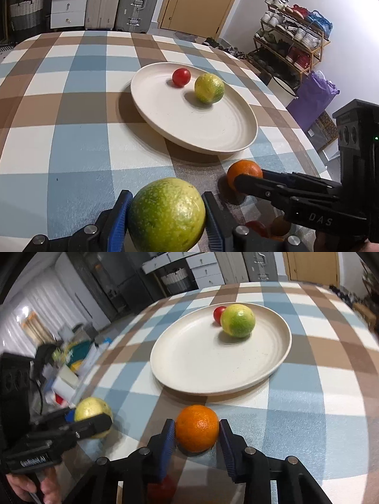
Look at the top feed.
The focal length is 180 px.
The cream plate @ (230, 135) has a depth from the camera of 9.9 inches.
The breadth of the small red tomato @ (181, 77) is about 1.2 inches.
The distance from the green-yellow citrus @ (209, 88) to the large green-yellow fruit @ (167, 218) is 8.2 inches.
